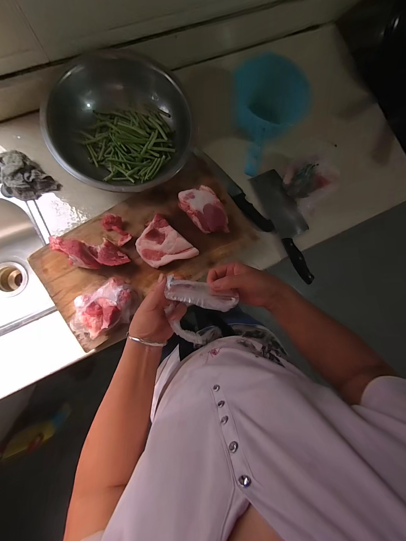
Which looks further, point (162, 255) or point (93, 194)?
point (93, 194)

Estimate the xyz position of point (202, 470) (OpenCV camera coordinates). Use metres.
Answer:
(-0.001, 0.181, 0.185)

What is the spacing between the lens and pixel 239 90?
0.513m

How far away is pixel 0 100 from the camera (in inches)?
17.59

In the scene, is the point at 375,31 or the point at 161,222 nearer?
the point at 161,222

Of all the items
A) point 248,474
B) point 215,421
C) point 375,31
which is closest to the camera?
point 248,474

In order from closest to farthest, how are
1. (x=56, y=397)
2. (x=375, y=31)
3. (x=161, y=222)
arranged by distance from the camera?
1. (x=161, y=222)
2. (x=375, y=31)
3. (x=56, y=397)

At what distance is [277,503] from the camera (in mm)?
145

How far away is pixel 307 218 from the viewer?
1.777 ft

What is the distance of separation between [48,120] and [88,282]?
1.093 feet

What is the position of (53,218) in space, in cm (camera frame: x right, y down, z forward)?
(-34.4, -11.9, 47.2)

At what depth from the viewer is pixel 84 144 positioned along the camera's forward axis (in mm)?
478

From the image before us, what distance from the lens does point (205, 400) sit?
0.261 m

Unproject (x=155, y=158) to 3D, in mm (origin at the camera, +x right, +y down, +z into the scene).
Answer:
(-114, -268, 490)

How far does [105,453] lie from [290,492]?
0.242 m

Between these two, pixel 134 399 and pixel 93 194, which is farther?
pixel 93 194

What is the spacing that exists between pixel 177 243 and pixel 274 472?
355 mm

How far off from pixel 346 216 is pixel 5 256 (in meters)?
1.059

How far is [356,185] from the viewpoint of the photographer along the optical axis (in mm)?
586

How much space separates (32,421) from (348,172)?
1.771 meters

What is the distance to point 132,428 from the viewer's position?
0.284 metres

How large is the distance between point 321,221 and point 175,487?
60.6 centimetres

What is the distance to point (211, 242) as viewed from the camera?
0.470 m
